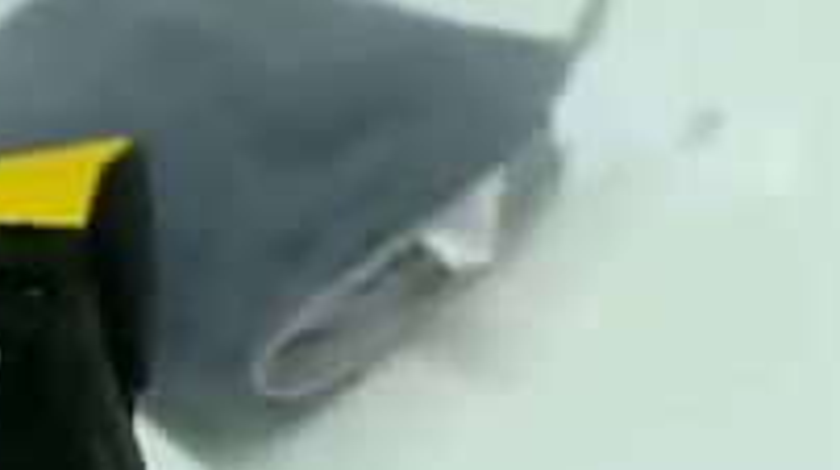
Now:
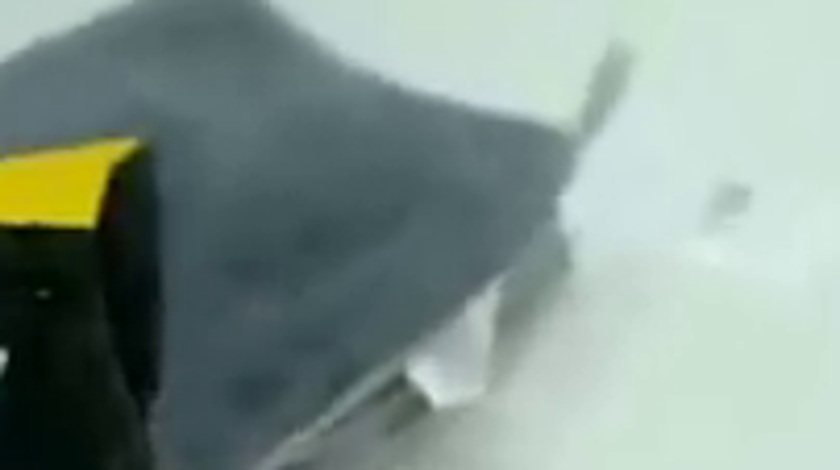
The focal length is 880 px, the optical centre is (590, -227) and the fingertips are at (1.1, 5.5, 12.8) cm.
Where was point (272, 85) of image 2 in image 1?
[285, 7]
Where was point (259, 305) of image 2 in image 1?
[289, 180]
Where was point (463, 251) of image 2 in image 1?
[467, 145]
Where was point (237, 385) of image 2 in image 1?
[271, 247]
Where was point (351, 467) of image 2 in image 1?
[367, 339]
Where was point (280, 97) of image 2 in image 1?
[293, 16]
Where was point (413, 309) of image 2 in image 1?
[424, 191]
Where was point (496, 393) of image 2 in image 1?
[503, 267]
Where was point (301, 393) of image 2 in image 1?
[332, 250]
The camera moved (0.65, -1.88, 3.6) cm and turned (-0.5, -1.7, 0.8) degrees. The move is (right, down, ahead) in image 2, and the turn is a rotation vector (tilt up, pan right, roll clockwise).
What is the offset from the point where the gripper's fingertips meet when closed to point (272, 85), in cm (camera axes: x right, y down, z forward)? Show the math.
Same point in image 1: (285, 7)
Lens distortion: too large to triangulate
Estimated depth ≈ 25.5 cm
Right of the camera ≈ -10.2 cm
Down from the camera ≈ 10.0 cm
From the fingertips = (right, down, depth) − fingertips = (-10.2, 10.0, 25.5) − (1.1, 5.5, 12.8) = (-11.3, 4.5, 12.7) cm
Between the fingers? no
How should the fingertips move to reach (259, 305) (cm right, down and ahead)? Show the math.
Same point in image 1: (289, 180)
Lens distortion: too large to triangulate
Estimated depth ≈ 16.2 cm
Right of the camera ≈ -7.5 cm
Down from the camera ≈ 12.0 cm
From the fingertips = (right, down, depth) − fingertips = (-7.5, 12.0, 16.2) − (1.1, 5.5, 12.8) = (-8.6, 6.5, 3.4) cm
Between the fingers? no
